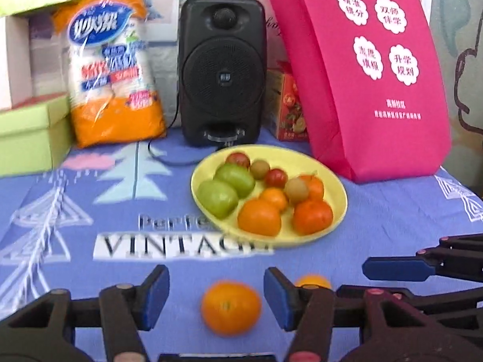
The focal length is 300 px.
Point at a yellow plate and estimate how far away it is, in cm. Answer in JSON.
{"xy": [292, 162], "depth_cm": 40.3}
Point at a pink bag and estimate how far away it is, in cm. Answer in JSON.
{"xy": [355, 29], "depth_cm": 37.4}
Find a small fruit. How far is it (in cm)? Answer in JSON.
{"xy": [230, 307], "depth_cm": 18.9}
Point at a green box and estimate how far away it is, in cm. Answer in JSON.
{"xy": [29, 139], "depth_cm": 34.3}
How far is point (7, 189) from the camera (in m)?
0.333
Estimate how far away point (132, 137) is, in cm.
44.2
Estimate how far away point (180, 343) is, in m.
0.194
